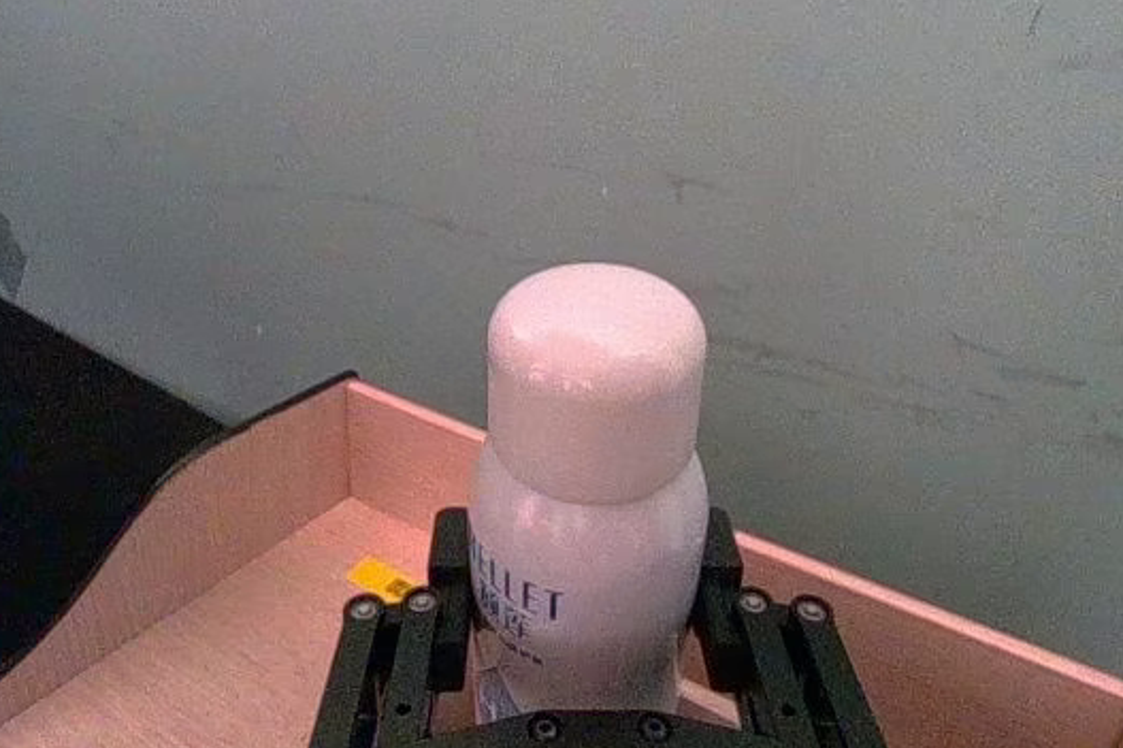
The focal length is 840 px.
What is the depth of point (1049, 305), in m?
0.260
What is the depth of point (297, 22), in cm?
42.1
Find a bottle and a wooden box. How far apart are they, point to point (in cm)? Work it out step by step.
Bottle: at (587, 516), depth ≈ 12.6 cm
Wooden box: at (186, 665), depth ≈ 26.4 cm
Offset across the image ≈ 14.9 cm
Depth offset = 26.4 − 12.6 = 13.8 cm
Total distance = √(offset across the image² + depth offset²) = √(14.9² + 13.8²) = 20.3 cm
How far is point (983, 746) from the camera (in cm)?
22.7
